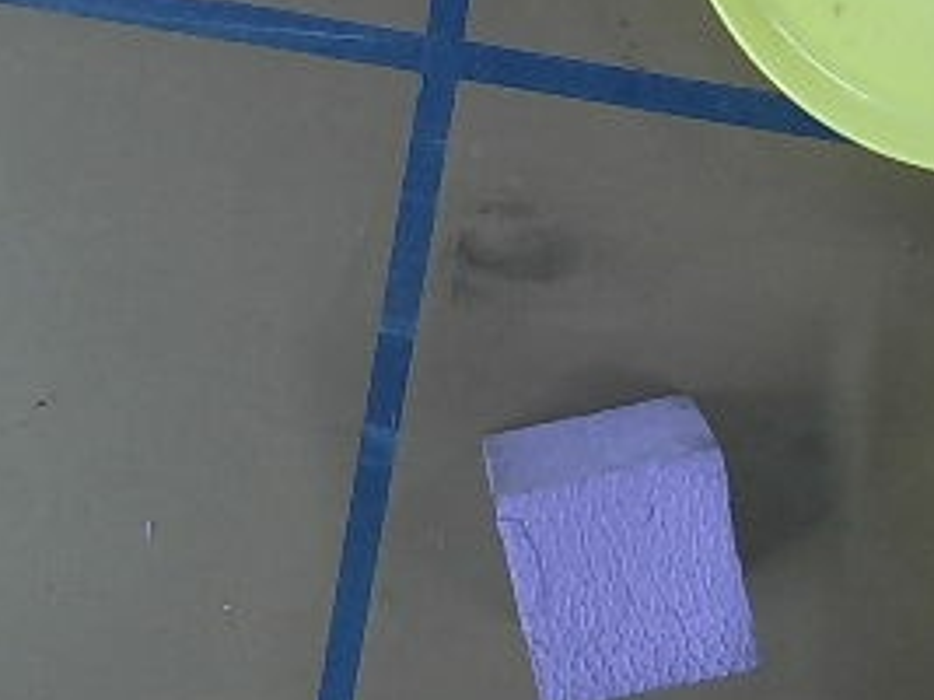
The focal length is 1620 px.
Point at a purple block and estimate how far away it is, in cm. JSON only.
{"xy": [610, 498], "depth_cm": 38.9}
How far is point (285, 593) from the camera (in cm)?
45.8
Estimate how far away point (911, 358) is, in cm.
44.7
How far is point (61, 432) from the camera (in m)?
0.44
